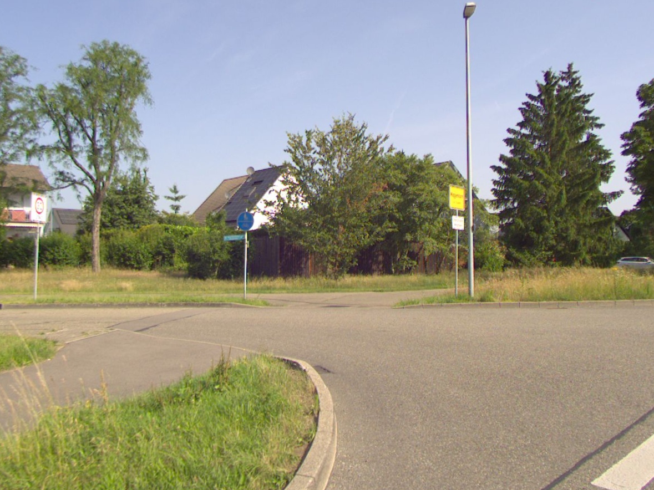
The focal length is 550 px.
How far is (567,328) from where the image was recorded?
10.5 m

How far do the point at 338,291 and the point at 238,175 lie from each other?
49902mm

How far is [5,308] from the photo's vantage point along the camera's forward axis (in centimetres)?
1575

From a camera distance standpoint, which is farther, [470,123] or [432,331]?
[470,123]

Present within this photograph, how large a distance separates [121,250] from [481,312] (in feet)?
86.1

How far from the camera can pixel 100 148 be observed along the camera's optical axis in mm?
32587

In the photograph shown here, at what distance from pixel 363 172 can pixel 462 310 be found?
14.1m

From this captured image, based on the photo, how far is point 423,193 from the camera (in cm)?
3013

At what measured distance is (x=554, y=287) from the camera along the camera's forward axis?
15995 millimetres

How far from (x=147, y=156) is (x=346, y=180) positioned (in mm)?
14465

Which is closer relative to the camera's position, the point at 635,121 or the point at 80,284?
the point at 80,284

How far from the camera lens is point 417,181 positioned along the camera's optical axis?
36.0 meters

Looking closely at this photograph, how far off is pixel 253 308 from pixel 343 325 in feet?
15.1

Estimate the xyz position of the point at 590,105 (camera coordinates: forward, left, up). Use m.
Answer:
(46.36, -21.01, 10.79)

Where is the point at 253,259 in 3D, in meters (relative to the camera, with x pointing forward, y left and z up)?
(31.80, 4.33, -0.84)

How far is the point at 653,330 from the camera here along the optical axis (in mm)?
10198

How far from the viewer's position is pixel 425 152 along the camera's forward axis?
32812mm

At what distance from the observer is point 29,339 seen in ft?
26.8

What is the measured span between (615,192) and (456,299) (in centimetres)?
3283

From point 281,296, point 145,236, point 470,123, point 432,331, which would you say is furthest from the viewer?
point 145,236

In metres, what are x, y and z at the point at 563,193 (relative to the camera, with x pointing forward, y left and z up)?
(39.81, -16.26, 3.43)

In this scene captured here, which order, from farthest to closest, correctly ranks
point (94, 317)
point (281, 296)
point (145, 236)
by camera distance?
1. point (145, 236)
2. point (281, 296)
3. point (94, 317)

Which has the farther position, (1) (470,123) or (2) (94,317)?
(1) (470,123)
